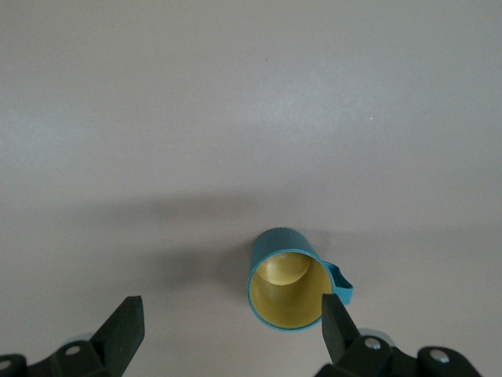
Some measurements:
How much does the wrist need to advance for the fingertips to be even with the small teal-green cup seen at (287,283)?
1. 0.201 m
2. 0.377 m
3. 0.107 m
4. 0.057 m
1.
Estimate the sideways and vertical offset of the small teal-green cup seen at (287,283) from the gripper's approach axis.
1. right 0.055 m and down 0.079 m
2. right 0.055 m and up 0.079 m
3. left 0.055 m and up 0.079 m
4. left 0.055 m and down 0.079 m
1.
